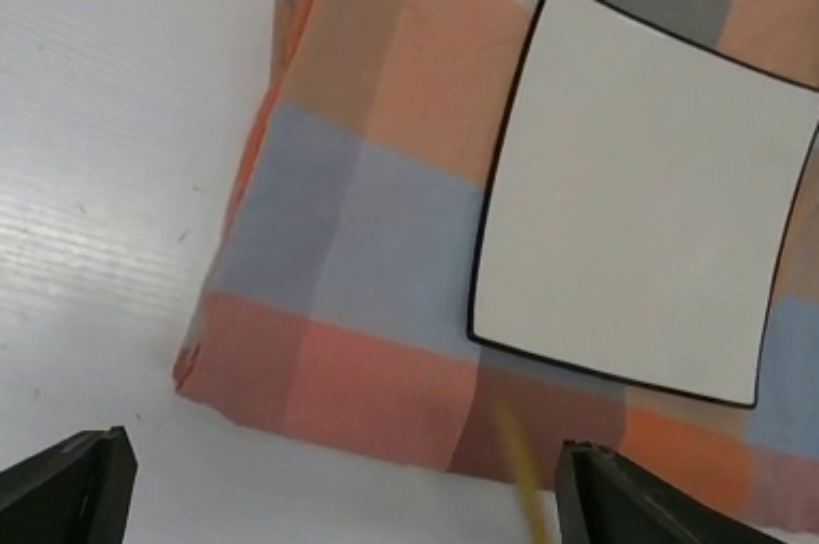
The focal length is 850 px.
L/R of the cloth located at (326, 337) w.r.t. gripper:
Left
approach-axis distance from the gripper tips to the cloth located at (326, 337):
22.2 cm
